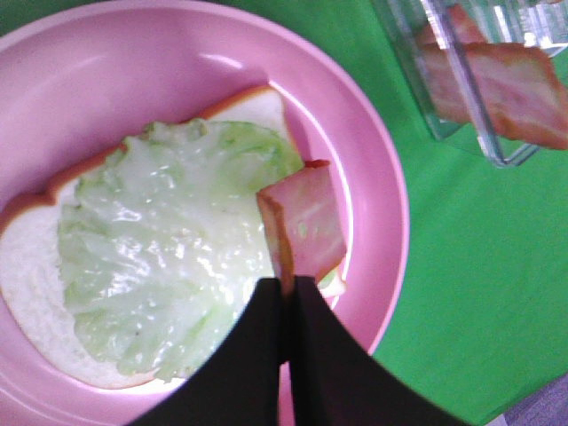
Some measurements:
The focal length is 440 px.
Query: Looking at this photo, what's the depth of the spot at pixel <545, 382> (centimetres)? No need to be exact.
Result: 33
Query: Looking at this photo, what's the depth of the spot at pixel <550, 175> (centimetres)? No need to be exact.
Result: 29
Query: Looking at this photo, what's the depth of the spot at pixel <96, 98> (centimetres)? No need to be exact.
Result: 17
